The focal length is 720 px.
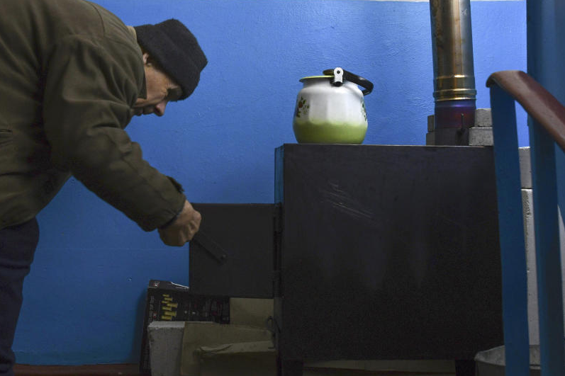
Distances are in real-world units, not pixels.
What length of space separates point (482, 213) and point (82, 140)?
1088mm

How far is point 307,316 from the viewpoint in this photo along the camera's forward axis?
75.3 inches

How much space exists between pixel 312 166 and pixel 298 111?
24 centimetres

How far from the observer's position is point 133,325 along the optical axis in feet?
7.96

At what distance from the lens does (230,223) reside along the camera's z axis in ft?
6.06

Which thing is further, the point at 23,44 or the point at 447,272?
the point at 447,272

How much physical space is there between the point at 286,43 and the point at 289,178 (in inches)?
29.7

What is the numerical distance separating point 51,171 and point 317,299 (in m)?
0.76

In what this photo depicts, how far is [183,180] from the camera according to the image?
2451 mm

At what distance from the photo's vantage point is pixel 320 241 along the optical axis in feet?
6.27

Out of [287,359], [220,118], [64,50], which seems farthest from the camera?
[220,118]

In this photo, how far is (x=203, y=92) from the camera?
246cm

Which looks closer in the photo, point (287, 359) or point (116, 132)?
point (116, 132)

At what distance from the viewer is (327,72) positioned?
2056 millimetres

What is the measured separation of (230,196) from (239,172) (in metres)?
0.09

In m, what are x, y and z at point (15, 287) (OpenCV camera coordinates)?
(-0.61, 0.23, 1.61)

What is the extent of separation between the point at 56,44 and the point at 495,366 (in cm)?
118

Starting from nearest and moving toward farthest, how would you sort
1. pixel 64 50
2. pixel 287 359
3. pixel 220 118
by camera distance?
pixel 64 50 → pixel 287 359 → pixel 220 118

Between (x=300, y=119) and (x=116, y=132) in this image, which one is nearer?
(x=116, y=132)

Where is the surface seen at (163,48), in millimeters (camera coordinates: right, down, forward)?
(-289, -339, 1729)

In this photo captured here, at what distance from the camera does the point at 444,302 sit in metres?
1.95

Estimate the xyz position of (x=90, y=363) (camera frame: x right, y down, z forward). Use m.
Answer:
(-0.65, 0.59, 2.41)

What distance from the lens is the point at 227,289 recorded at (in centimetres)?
186
